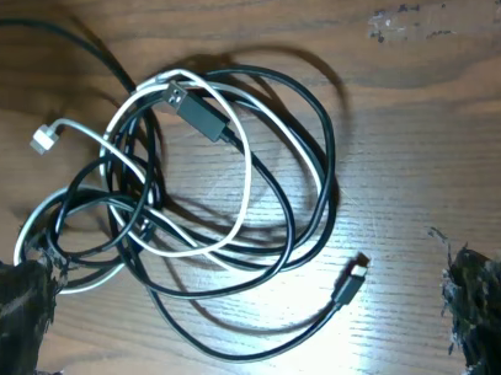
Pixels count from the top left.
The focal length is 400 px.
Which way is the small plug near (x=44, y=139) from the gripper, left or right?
left
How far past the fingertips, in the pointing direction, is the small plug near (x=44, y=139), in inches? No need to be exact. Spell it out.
seven inches
